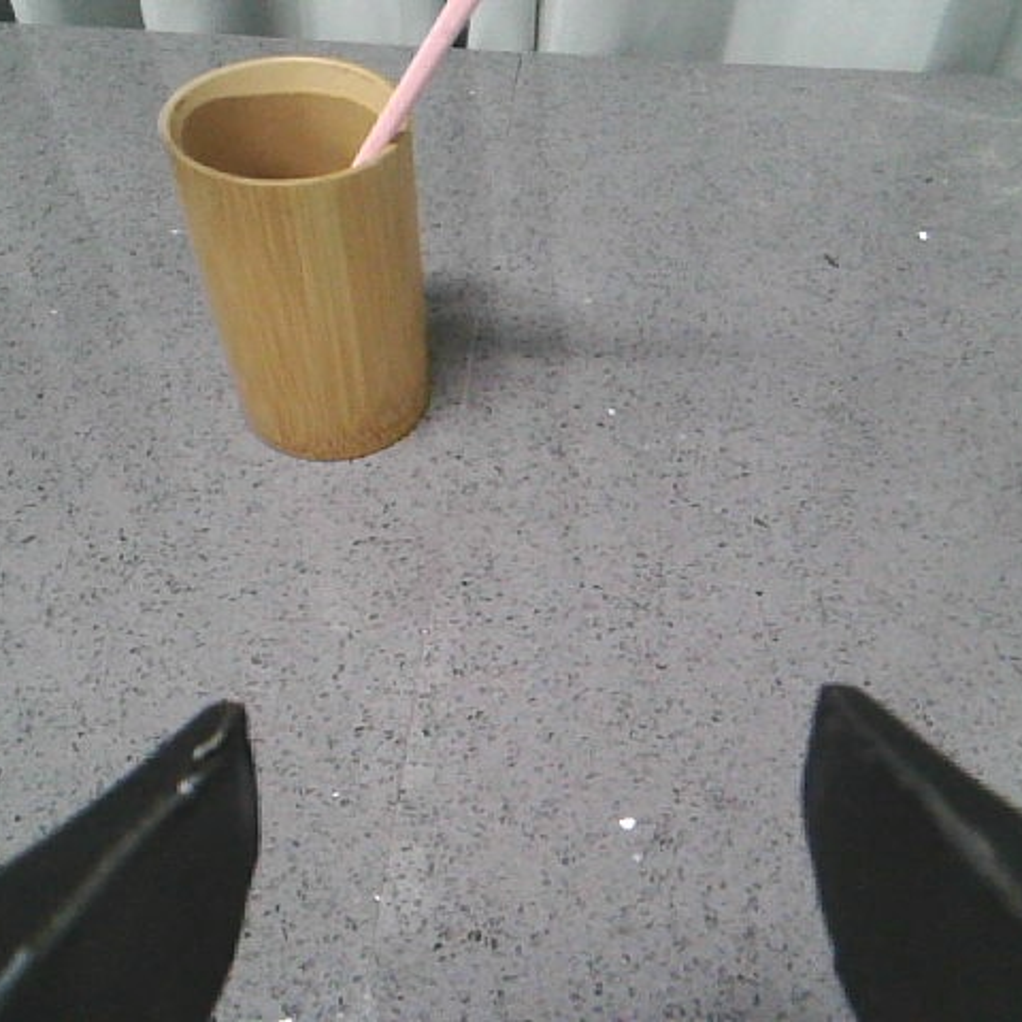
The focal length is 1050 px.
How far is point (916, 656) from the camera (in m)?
0.368
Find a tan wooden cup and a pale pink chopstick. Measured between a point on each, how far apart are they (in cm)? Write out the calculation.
Tan wooden cup: pixel (305, 239), depth ≈ 33.7 cm
Pale pink chopstick: pixel (437, 52), depth ≈ 30.8 cm
Gap in the image plane ≈ 6.6 cm
Depth gap = 33.7 − 30.8 = 2.9 cm
Distance = √(gap in the image plane² + depth gap²) = √(6.6² + 2.9²) = 7.2 cm
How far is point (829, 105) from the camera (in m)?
0.608
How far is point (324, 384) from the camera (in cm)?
38.7
